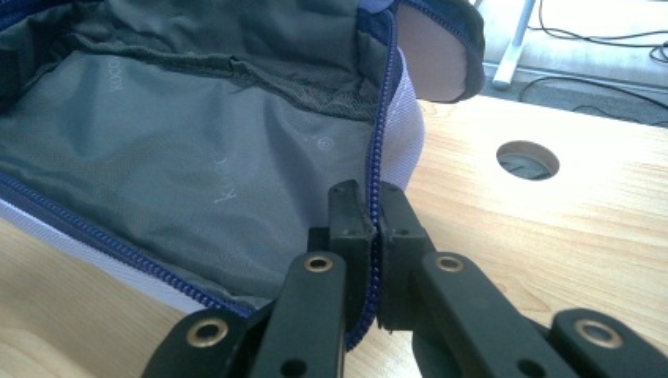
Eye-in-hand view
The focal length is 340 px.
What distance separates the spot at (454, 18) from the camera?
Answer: Approximately 140 mm
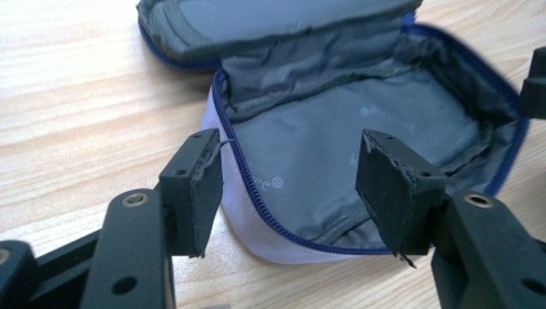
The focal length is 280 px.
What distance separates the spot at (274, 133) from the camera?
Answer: Approximately 178 mm
